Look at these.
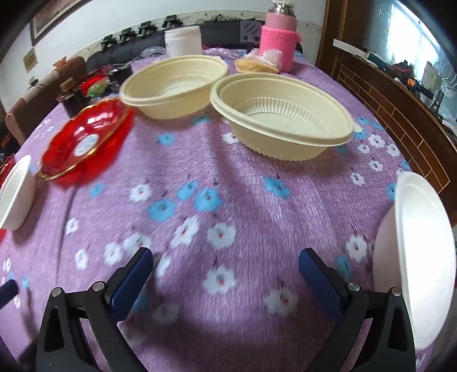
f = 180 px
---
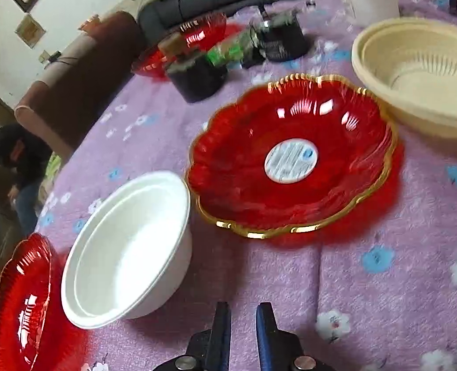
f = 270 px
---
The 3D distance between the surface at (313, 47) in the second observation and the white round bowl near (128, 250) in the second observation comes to twelve inches.
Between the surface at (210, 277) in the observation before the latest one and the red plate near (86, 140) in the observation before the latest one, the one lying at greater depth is the red plate near (86, 140) in the observation before the latest one.
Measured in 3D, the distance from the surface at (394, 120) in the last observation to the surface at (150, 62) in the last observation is nineteen inches.
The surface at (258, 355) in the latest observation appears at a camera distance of five inches.
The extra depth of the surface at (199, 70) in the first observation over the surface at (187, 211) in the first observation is three inches.
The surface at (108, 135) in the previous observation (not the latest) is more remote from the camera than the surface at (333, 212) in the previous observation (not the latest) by one inch.
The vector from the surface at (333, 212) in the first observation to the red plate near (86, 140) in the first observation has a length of twelve inches.
